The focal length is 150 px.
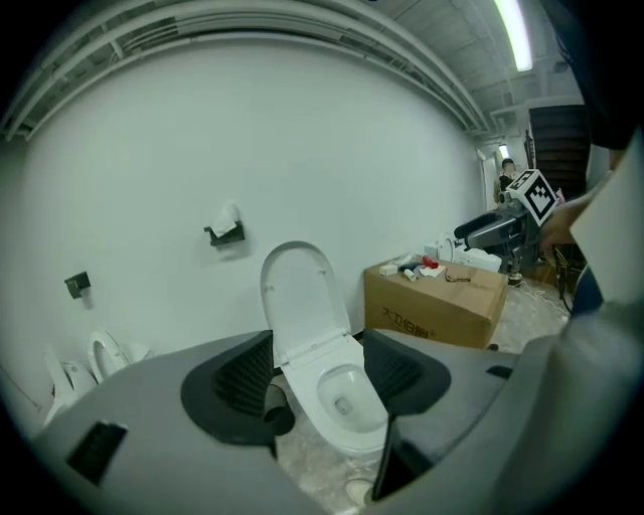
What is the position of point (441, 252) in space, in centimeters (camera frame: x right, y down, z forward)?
(106.9, -4.9, 115.8)

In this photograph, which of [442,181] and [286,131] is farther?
[442,181]

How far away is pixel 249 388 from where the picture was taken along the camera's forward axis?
0.062m

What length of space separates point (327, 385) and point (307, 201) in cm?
100.9

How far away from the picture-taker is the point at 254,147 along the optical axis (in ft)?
2.192

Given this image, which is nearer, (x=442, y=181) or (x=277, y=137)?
(x=277, y=137)

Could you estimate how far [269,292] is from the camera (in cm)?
63.0

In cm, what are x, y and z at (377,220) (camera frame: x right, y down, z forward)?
(42.0, -28.2, 108.1)

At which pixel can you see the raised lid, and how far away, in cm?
(299,297), 69.5 cm

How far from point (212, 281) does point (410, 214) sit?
155.9 cm

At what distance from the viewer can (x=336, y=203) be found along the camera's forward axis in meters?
0.921

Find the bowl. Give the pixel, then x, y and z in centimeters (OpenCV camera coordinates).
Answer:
(342, 397), at (11.3, 75.0, 64.3)

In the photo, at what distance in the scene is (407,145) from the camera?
1092 millimetres

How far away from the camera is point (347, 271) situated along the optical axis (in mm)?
1051

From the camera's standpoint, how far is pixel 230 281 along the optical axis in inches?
29.69

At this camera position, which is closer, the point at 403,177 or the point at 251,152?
the point at 251,152

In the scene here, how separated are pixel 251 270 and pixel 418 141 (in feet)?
6.143

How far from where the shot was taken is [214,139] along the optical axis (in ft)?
1.880

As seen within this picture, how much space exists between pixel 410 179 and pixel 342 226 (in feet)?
2.786
